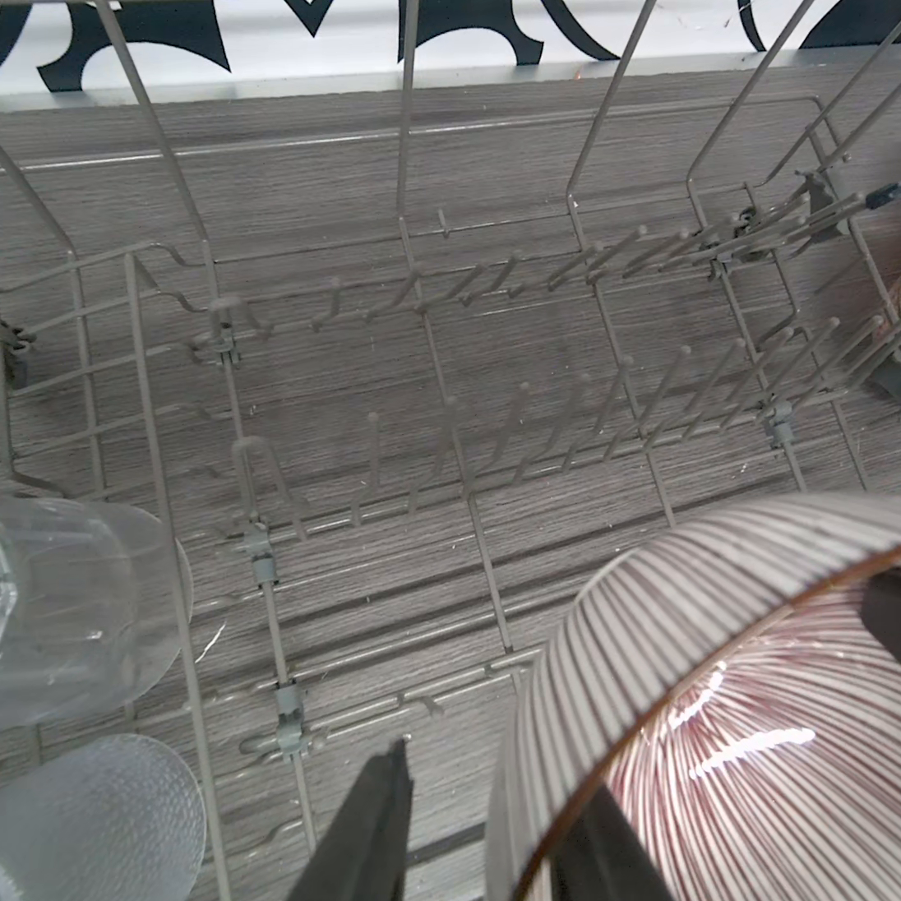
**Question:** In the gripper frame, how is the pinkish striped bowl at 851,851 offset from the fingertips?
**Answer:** Using the gripper's own axes, the move from the fingertips to the pinkish striped bowl at 851,851 is 88 mm to the right, 42 mm down and 14 mm forward.

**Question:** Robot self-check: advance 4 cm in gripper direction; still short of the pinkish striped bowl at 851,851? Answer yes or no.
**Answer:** no

